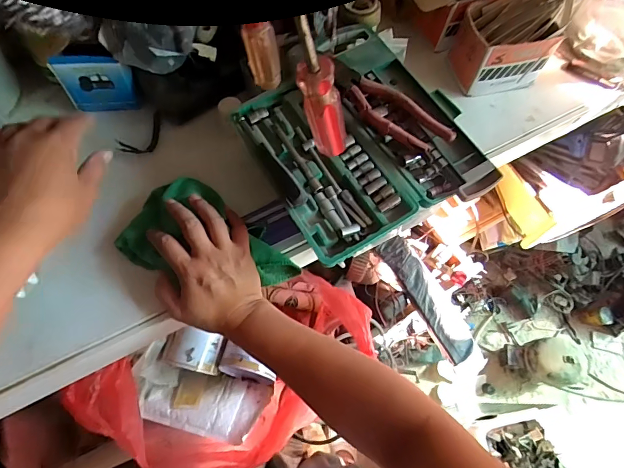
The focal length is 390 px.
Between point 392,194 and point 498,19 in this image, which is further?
point 498,19

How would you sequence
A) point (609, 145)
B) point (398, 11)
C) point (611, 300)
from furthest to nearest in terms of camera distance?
point (611, 300) → point (609, 145) → point (398, 11)

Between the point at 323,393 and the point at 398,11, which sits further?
the point at 398,11

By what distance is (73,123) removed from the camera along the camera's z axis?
35.9 centimetres

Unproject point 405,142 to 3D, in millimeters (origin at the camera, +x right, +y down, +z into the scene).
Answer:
(102, -100, 424)

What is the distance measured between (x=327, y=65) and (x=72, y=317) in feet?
1.39

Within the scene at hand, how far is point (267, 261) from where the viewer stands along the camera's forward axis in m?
0.45

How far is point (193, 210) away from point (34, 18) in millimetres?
348

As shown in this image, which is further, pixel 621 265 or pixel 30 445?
pixel 621 265

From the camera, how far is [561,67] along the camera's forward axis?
616 millimetres

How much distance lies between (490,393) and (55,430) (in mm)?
1247

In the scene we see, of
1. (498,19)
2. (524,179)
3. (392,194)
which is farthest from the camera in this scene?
(524,179)

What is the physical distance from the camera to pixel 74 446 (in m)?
0.64

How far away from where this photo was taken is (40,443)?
1.962 ft

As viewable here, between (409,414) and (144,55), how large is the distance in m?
0.49

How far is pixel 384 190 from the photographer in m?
0.42

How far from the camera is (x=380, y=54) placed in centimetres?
47.7

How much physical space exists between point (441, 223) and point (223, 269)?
2.058 ft

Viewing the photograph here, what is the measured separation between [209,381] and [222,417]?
6.0 cm

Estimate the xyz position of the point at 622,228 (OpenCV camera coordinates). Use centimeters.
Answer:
(122.9, -2.2, 154.3)

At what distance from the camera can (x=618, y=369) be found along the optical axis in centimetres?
141.2

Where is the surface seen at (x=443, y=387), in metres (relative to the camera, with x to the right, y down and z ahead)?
(0.445, 0.521, 1.318)

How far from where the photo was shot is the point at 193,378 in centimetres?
62.4
